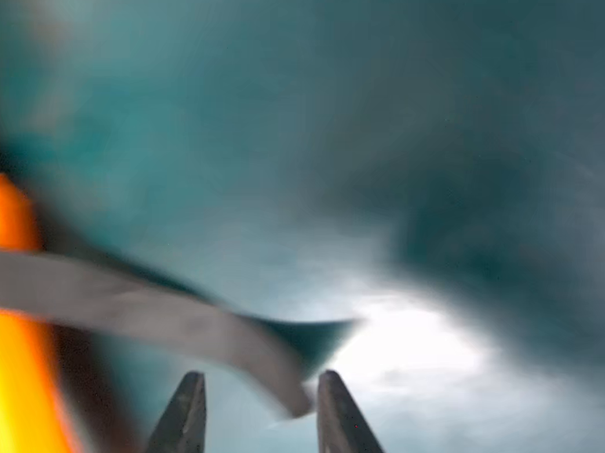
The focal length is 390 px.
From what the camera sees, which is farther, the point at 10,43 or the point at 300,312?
the point at 10,43

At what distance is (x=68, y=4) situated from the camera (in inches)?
5.72

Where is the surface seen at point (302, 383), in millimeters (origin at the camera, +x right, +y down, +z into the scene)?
(-1, 52, 150)

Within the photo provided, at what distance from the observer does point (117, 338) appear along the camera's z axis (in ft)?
0.627

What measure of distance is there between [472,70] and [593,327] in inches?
2.53

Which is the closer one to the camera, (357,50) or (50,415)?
(357,50)

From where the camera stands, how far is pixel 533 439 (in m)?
0.121

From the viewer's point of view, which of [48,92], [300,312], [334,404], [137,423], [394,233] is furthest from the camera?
[137,423]

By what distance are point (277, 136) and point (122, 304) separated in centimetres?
10.4

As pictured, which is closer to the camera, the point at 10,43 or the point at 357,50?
the point at 357,50

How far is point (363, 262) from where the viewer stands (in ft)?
0.413

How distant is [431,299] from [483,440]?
0.041 metres

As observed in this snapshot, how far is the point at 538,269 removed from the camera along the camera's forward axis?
107 millimetres

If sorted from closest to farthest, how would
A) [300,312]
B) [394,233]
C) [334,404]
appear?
[334,404] < [394,233] < [300,312]

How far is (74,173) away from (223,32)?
10.5 cm

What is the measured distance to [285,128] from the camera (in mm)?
123

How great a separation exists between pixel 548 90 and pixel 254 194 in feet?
0.279

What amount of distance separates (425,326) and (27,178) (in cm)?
20.2

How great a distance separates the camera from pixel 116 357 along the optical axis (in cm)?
19.7

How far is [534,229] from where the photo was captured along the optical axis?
10.5 centimetres

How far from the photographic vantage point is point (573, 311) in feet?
0.352

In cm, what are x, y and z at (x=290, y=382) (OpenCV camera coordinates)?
(-0.6, 5.2, 15.0)

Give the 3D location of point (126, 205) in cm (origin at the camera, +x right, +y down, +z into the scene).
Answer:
(-7.8, -0.9, 16.3)
